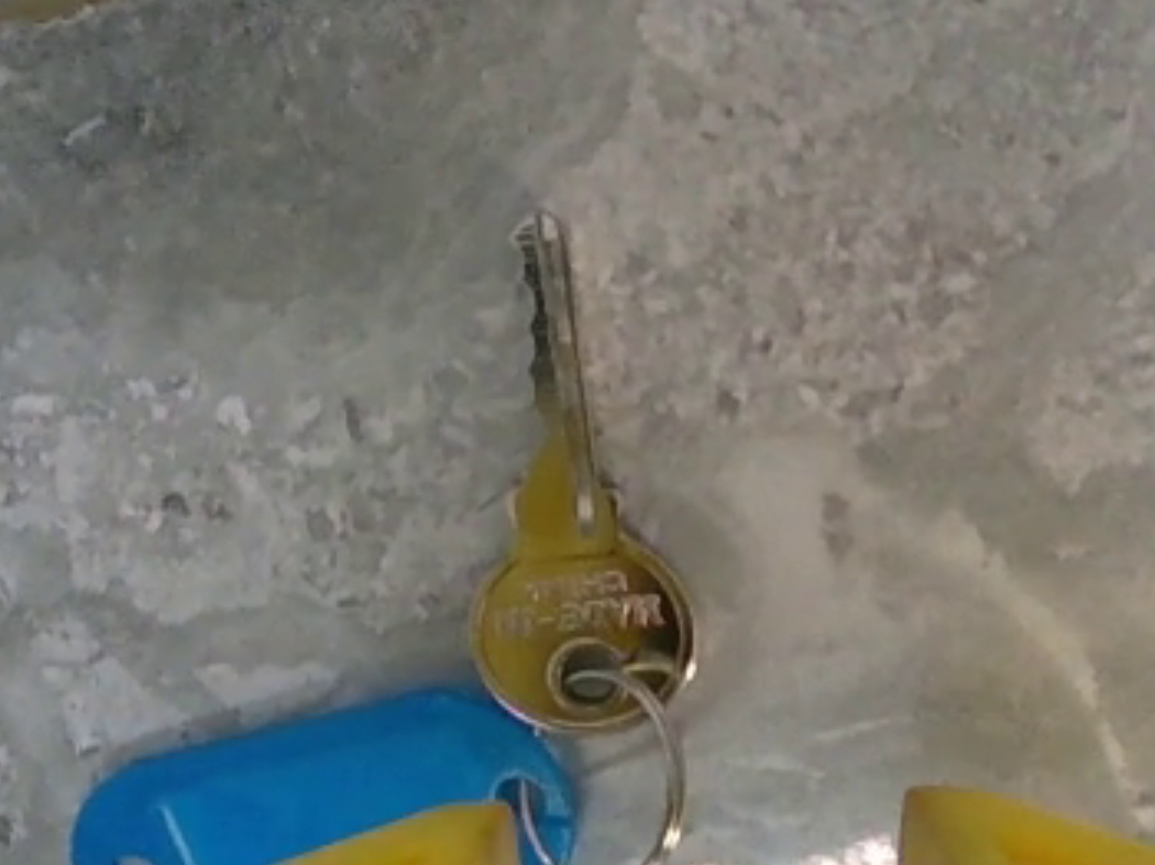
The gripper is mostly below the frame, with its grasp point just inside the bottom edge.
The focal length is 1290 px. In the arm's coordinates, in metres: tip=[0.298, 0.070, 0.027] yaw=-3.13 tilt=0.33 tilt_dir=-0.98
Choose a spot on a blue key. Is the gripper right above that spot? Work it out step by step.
Blue key: pixel (189, 817)
Where the gripper would land: (741, 770)
Offset right in the picture ≈ -0.049 m
Offset up in the picture ≈ -0.006 m
Picture right, in the arm's axes = (cos(yaw), sin(yaw)) = (cos(-3.13), sin(-3.13)) = (-1.000, -0.012)
Picture up, in the arm's axes = (-sin(yaw), cos(yaw)) = (0.012, -1.000)
Move = offset right * picture right + offset up * picture up = -0.049 * (-1.000, -0.012) + (-0.006) * (0.012, -1.000) = (0.049, 0.007) m
Target = tip + move = (0.298, 0.070) + (0.049, 0.007) = (0.347, 0.077) m
Length of the move = sqrt(0.049^2 + 0.007^2) = 0.049 m
Lined up (within 0.02 m)? 0.049 >= 0.02, so no
